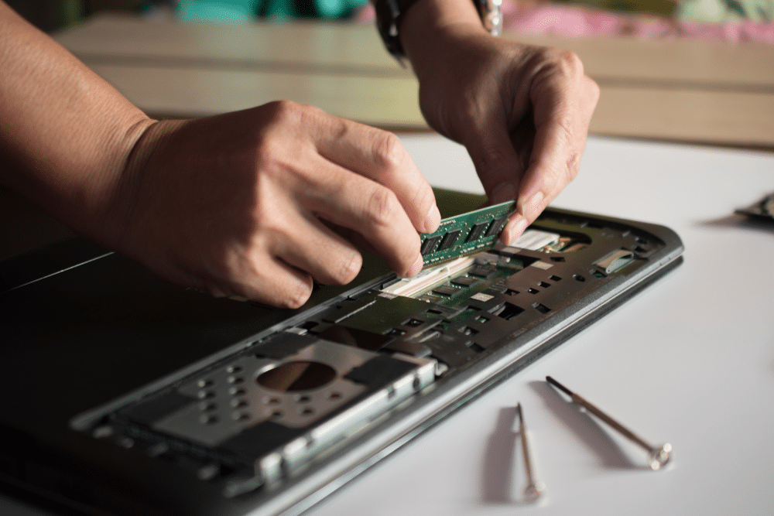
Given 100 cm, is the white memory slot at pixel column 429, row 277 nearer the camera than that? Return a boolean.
True
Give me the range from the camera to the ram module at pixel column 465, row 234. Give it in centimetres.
Approx. 52.2 cm.
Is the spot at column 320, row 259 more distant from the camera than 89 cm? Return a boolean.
False
